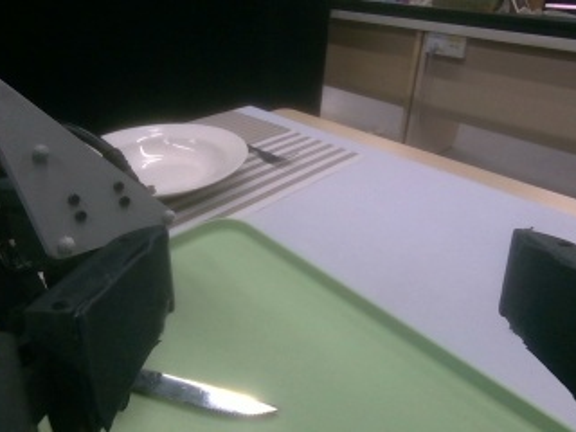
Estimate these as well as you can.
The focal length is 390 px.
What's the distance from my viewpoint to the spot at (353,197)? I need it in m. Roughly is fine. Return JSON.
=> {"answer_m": 0.48}
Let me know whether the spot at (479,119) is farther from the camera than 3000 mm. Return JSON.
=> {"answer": false}
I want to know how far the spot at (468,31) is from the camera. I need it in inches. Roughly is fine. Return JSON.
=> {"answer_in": 40}
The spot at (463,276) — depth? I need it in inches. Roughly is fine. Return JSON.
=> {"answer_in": 14}
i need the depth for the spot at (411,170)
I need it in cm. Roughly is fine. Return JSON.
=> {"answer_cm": 55}
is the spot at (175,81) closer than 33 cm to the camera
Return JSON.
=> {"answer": false}
